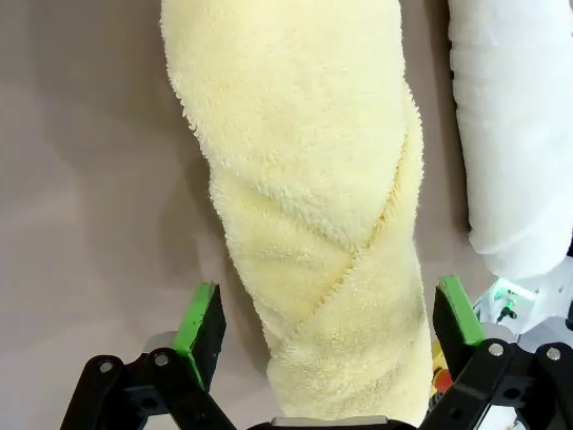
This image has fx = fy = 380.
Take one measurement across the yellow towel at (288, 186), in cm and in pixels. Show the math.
Physical span ≈ 7.5 cm
Edges: (212, 200), (423, 162)
Span in the image = √((423 − 212)² + (200 − 162)²) = 214 px
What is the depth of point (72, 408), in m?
0.07
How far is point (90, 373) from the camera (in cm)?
8.0
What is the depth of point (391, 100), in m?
0.12
